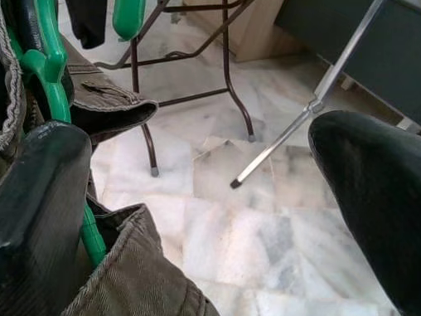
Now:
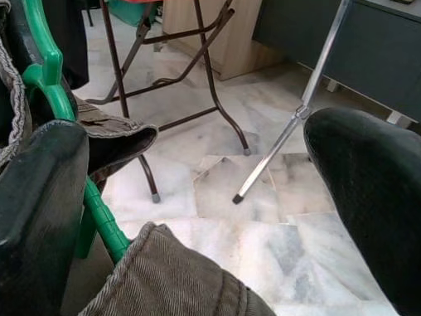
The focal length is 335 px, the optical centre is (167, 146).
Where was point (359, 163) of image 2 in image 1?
on the gripper
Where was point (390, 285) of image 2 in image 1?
on the gripper
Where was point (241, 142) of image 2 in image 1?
[247, 127]
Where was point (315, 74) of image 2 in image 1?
[334, 69]
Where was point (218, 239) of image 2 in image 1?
[210, 220]
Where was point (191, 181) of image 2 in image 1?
[191, 159]
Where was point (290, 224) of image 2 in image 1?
[284, 215]
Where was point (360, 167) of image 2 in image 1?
on the gripper
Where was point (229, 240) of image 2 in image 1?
[222, 223]
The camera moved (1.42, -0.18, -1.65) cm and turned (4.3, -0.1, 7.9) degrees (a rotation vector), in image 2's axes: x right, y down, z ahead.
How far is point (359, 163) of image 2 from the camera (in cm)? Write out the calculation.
In image 1: it moves with the camera, so can't triangulate
Estimated depth ≈ 7.7 cm
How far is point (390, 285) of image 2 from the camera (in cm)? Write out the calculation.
In image 1: it moves with the camera, so can't triangulate
Estimated depth ≈ 7.1 cm
